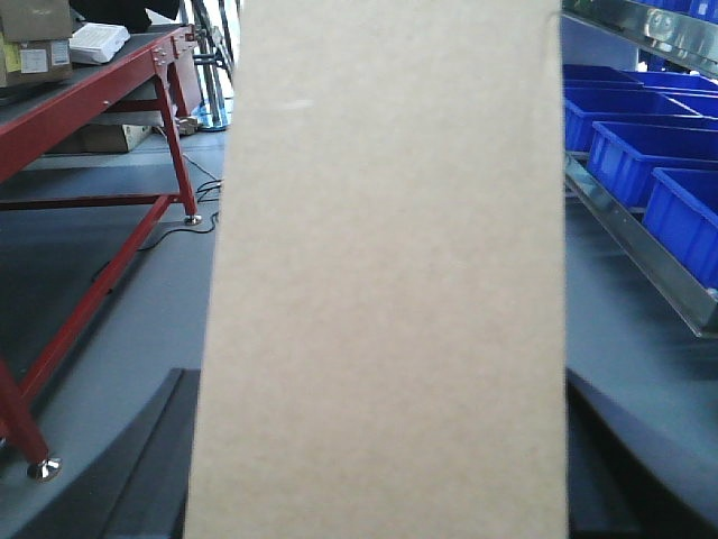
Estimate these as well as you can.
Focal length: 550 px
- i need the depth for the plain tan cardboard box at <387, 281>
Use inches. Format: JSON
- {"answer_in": 3.0}
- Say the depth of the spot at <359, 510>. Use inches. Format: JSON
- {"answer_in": 2.8}
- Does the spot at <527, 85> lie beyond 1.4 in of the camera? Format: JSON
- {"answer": true}
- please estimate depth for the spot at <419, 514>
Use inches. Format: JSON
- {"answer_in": 2.8}
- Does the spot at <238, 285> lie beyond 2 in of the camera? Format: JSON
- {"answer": true}
